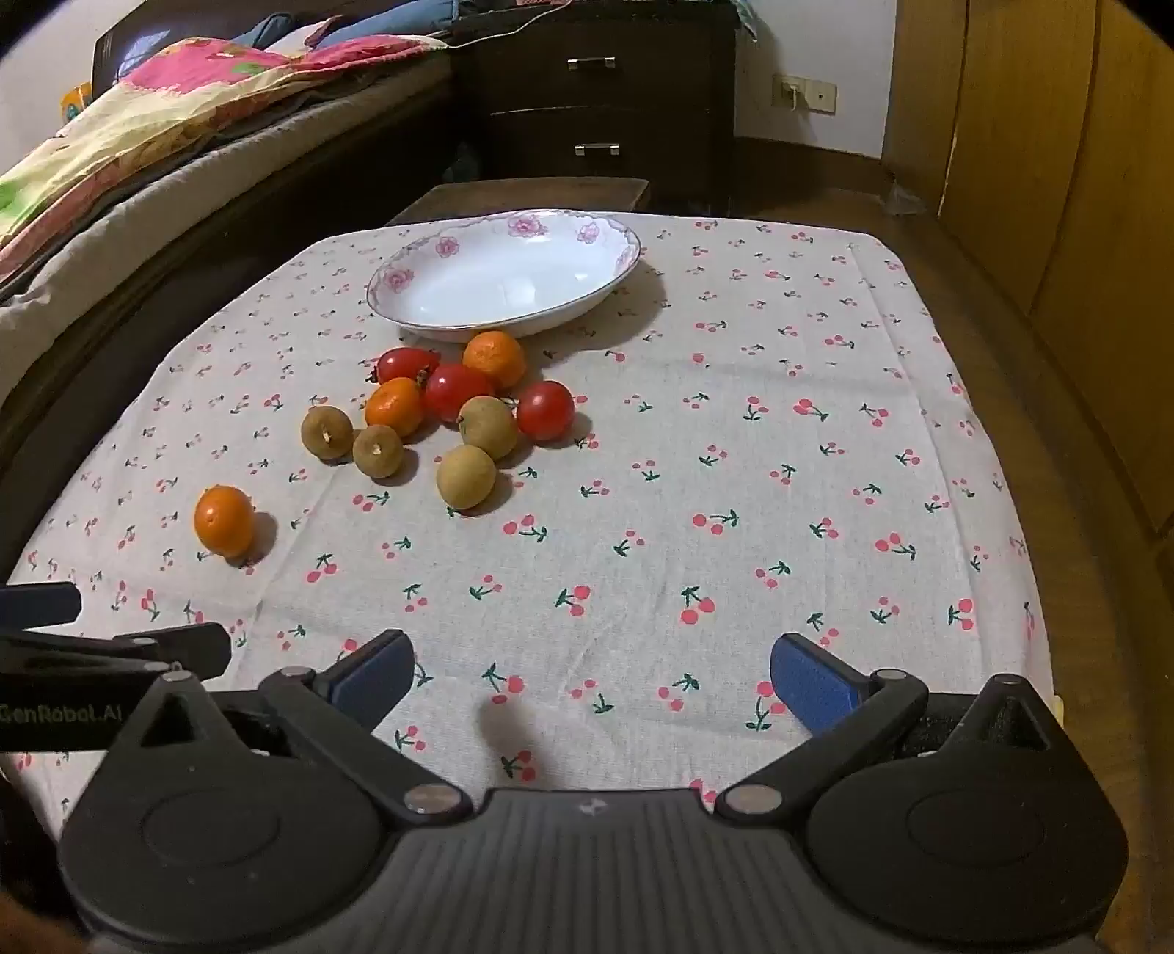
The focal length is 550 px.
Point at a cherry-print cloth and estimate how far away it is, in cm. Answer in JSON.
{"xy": [780, 455], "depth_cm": 24.9}
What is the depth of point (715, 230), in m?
0.41
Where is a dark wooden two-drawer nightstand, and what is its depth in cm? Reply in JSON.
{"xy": [605, 87], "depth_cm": 84.0}
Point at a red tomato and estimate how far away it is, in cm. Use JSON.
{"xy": [544, 405], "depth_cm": 25.2}
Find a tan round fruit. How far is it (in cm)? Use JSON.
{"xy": [467, 472], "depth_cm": 23.1}
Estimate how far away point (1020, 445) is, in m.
0.61
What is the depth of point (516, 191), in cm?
54.7
